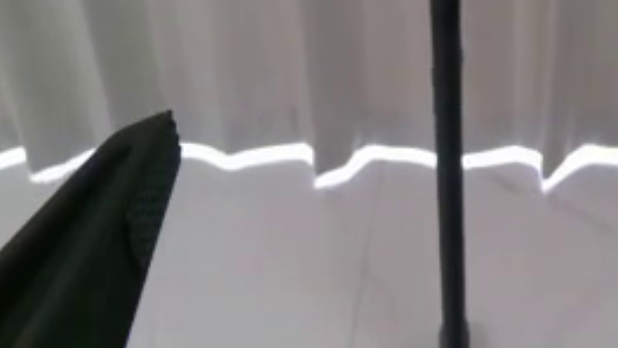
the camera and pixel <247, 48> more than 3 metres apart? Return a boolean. False
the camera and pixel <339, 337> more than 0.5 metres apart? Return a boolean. True
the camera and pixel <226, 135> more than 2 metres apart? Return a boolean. False
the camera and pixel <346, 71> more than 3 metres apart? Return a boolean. False
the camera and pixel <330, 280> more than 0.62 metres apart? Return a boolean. True
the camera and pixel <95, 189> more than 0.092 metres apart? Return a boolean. True
